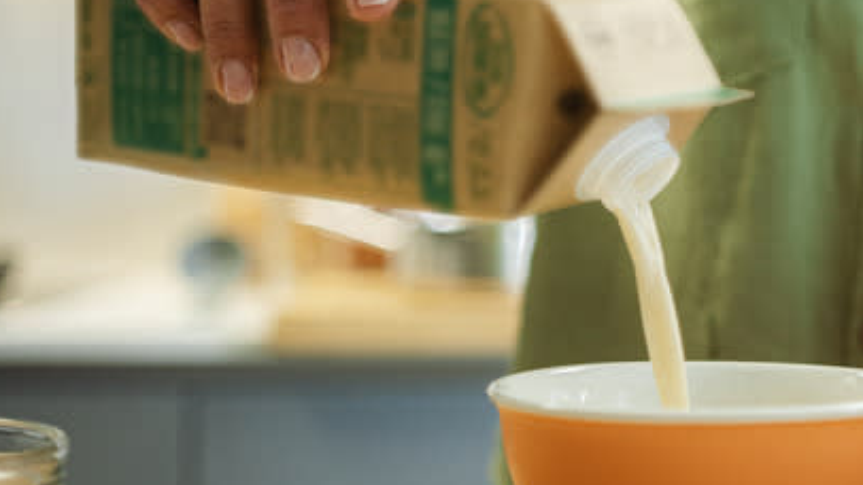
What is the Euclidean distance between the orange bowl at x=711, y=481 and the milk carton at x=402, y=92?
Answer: around 0.158 m
